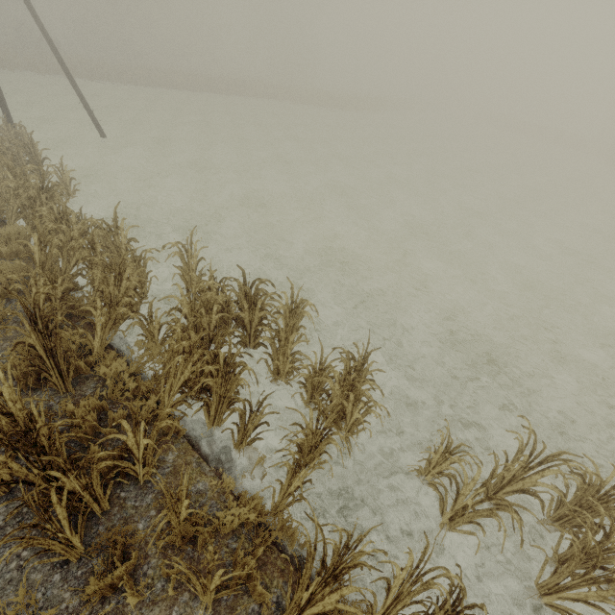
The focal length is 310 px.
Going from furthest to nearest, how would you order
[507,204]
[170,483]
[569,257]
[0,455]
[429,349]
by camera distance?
[507,204]
[569,257]
[429,349]
[170,483]
[0,455]

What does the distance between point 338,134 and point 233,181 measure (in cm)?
1899

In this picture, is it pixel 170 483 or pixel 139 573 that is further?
pixel 170 483

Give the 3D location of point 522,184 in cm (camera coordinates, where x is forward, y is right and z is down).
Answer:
(2439, 1704, -972)

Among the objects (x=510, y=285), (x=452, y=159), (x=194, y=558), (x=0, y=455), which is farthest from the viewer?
(x=452, y=159)

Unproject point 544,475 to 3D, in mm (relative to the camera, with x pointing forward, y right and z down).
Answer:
(4027, 3102, 2196)

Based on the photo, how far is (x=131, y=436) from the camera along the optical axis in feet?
11.9

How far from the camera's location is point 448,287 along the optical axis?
1055cm

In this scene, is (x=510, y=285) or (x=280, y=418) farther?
(x=510, y=285)

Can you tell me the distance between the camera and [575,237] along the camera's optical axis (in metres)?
16.7

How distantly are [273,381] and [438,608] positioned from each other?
3976 millimetres

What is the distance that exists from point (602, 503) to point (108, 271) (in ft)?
28.7

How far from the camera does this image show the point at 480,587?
165 inches

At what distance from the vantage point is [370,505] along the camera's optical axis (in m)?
4.80

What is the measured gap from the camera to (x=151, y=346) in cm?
584

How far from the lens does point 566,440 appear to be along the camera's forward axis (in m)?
6.31

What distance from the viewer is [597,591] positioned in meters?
3.40

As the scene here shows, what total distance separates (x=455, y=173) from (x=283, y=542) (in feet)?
90.6

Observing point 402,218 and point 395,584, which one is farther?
point 402,218

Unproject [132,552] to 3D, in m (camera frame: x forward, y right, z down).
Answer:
(3.56, -2.03, 2.83)

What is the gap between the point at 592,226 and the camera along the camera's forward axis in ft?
61.2
